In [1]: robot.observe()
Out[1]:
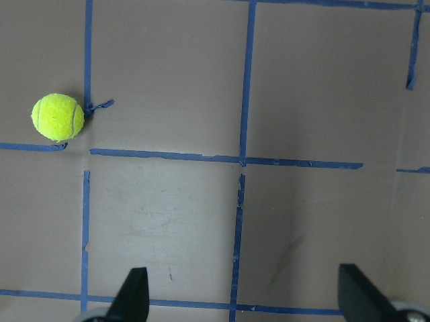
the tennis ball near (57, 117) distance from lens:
41.5 centimetres
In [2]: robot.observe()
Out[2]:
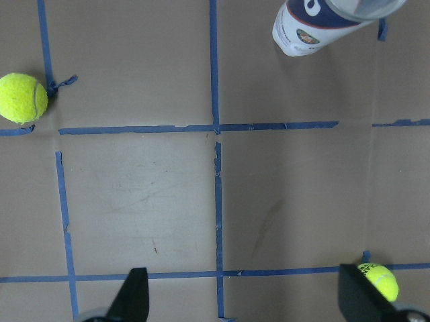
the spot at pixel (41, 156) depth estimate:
46.8 centimetres
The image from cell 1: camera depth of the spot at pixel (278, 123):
47.1 centimetres
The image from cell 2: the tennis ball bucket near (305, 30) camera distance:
32.7 centimetres
